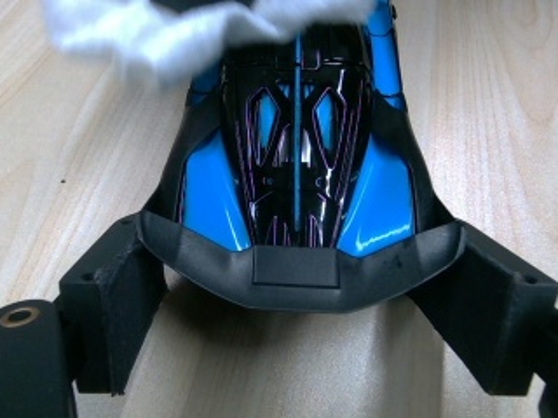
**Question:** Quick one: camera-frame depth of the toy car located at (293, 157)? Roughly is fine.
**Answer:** Around 8 centimeters.

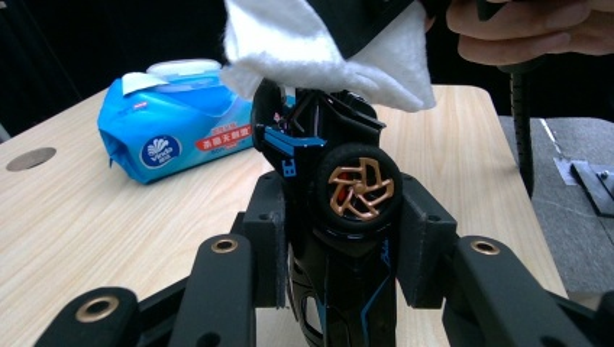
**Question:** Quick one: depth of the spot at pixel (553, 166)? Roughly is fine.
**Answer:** Around 126 centimeters.

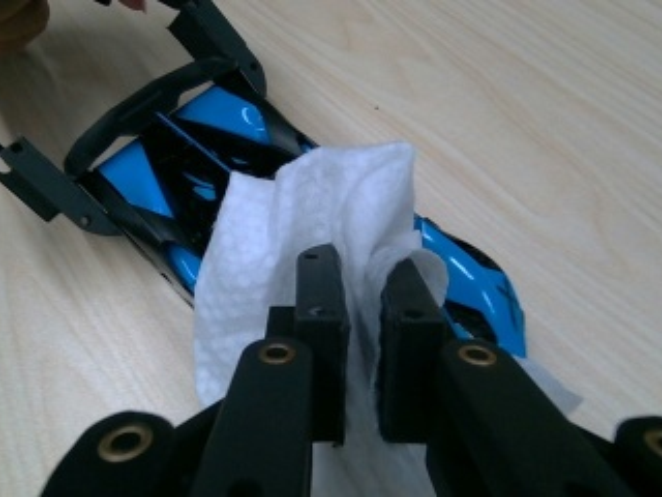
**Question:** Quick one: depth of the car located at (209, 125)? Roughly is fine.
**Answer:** Around 15 centimeters.

